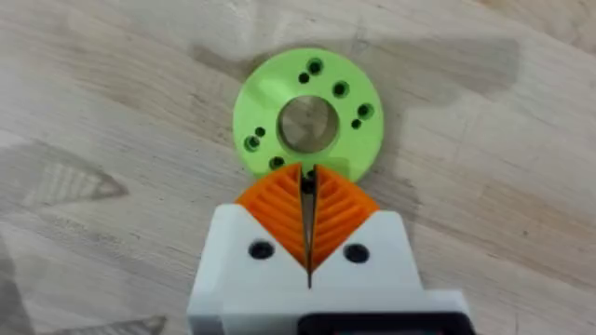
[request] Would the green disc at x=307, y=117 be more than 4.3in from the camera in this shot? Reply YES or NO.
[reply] YES
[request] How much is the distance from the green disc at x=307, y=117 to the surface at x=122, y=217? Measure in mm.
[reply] 145
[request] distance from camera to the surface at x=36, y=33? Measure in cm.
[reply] 20.9
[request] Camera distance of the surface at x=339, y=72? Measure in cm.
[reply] 19.2
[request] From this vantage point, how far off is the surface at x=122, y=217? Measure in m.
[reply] 0.234
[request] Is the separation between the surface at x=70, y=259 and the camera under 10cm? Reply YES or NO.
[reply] NO
